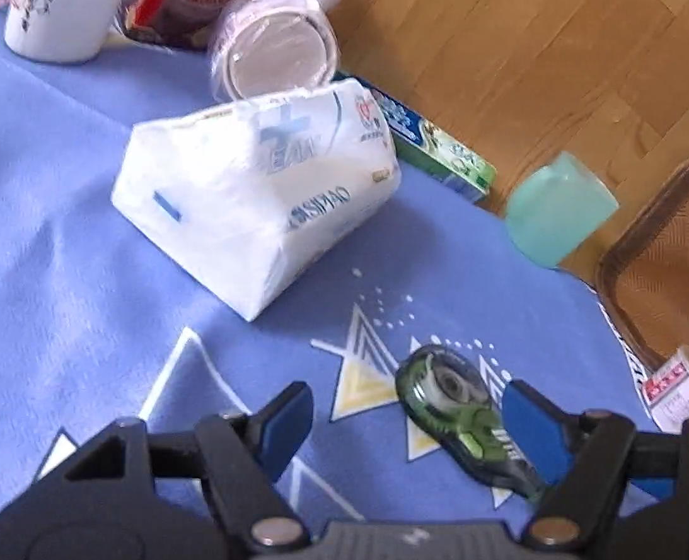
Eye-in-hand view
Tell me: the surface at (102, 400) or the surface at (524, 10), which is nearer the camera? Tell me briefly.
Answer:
Closer: the surface at (102, 400)
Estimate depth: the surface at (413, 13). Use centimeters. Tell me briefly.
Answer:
Depth: 43.3 centimetres.
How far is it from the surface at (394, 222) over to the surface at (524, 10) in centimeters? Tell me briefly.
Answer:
Somewhere around 29.4 centimetres.
